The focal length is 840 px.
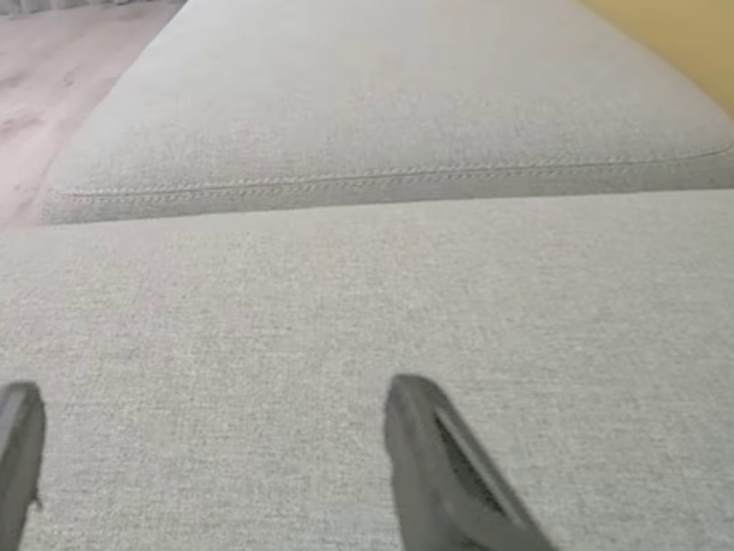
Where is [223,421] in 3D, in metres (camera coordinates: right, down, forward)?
(-0.047, 0.048, 0.269)

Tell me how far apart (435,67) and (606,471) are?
1.771 feet

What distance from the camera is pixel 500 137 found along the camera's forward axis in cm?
64.1

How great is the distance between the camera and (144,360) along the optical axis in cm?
30.1

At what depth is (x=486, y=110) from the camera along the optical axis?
0.667 m

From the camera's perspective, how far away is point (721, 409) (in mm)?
282

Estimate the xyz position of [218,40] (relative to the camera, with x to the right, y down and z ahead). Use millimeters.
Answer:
(-161, -254, 914)

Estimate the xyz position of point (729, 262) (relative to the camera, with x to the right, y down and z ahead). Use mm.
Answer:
(147, -4, 381)

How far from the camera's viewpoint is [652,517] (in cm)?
23.9

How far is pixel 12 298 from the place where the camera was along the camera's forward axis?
354 mm

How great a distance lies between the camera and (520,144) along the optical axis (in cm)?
63.6

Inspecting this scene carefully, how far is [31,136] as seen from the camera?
1938 millimetres

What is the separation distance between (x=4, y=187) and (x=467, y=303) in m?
1.525

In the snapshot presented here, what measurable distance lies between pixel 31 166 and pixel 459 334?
1.615 metres

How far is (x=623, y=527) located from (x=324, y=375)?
4.17 inches

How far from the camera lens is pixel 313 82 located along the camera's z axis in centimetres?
72.7

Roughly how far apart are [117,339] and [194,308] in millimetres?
37

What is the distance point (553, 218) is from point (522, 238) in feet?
0.125
